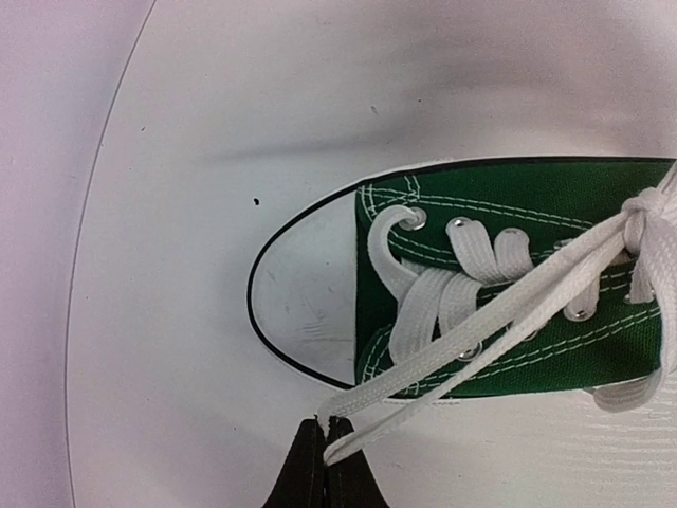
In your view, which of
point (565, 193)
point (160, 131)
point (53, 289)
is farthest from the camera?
point (53, 289)

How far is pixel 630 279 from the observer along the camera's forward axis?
0.070 meters

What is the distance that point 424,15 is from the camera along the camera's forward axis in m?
0.166

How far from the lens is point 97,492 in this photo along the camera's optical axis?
0.879 feet

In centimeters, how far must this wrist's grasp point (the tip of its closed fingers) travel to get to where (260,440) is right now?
10.6

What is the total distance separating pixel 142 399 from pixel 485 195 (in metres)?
0.266

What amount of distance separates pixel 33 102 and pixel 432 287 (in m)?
0.451

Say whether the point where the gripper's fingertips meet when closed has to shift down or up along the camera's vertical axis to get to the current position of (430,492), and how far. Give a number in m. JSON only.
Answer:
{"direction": "down", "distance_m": 0.056}

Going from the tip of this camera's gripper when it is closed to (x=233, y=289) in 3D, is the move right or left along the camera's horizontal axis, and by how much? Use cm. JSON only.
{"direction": "left", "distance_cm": 5.5}

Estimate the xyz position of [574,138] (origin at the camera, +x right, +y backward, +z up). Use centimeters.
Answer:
(10.4, -12.3, 4.6)

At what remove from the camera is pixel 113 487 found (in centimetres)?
25.1

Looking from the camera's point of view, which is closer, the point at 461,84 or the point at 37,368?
the point at 461,84

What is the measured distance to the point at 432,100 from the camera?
158 millimetres

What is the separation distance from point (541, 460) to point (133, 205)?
321 millimetres

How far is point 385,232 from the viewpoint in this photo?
0.113 metres

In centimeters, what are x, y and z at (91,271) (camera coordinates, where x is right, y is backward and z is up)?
(-23.3, -30.0, -2.4)

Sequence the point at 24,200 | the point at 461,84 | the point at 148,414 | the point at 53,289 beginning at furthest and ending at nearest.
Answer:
the point at 53,289
the point at 24,200
the point at 148,414
the point at 461,84

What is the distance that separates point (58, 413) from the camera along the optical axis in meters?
0.342

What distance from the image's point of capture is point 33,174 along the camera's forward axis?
1.013ft

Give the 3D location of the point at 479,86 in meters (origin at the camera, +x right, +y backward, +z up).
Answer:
(0.070, -0.147, 0.075)

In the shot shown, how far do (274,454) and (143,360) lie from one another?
132 millimetres

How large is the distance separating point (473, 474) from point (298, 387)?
0.093 metres

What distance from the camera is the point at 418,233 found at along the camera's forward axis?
112 mm

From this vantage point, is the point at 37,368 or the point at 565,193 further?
the point at 37,368

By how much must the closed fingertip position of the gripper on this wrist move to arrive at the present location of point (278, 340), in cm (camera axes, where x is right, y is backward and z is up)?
(-1.9, -3.7, 1.7)

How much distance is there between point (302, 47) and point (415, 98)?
0.092m

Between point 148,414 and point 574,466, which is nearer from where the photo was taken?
point 574,466
